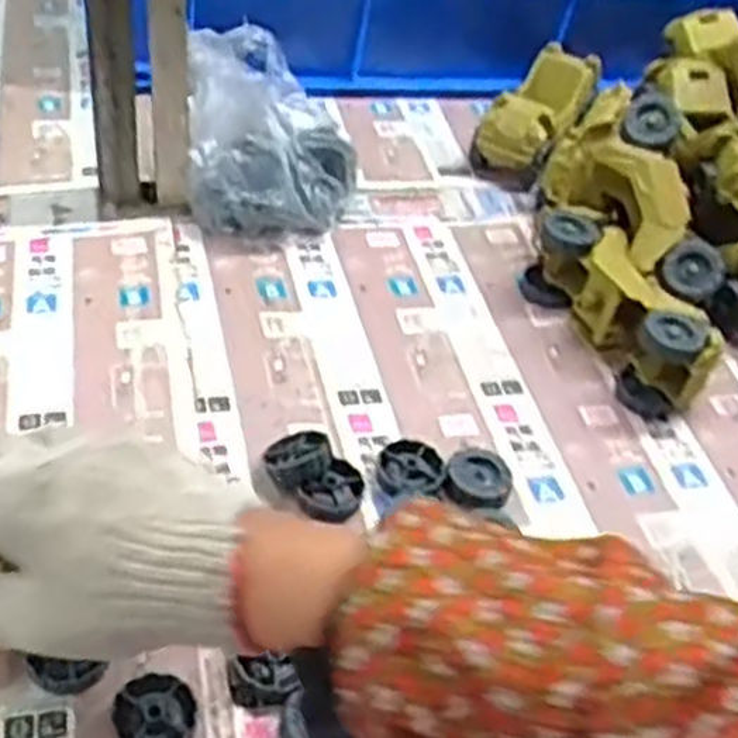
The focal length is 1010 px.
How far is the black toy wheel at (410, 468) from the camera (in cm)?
58.1
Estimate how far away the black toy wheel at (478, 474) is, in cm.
58.3
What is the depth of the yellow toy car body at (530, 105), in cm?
84.8
